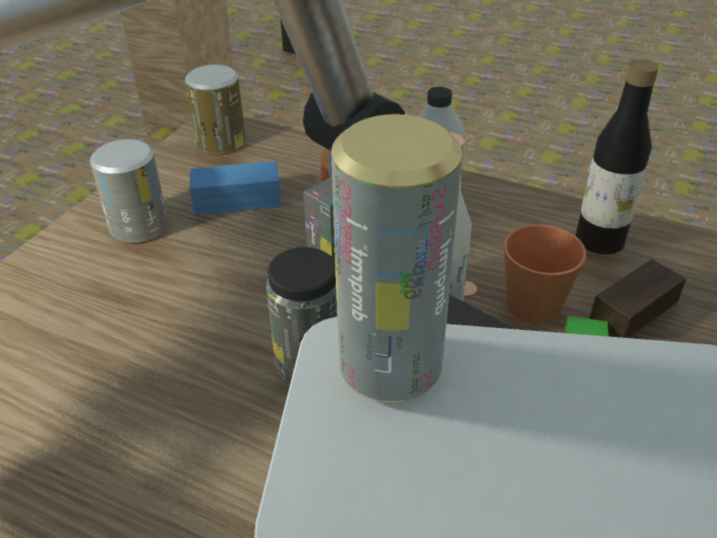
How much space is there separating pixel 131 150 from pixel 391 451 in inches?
25.87

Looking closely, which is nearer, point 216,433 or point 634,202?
point 216,433

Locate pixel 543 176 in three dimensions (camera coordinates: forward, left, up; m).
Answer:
(2.747, -0.685, 0.343)

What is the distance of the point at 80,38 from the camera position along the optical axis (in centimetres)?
375.7

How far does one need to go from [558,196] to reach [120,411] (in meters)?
0.62

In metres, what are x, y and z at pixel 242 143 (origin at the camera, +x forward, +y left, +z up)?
(1.101, 0.172, 0.186)

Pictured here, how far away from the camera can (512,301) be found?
2.665 ft

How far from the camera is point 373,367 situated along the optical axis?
1.144 ft

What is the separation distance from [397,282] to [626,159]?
1.944 feet

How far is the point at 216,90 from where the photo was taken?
1.02 meters

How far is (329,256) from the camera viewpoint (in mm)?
694

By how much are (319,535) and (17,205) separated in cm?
262.6

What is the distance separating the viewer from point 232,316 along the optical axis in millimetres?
827

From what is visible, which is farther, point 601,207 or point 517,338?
point 601,207

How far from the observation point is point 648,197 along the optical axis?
263.5 cm

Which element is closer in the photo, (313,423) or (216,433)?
(313,423)

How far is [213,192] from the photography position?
957mm
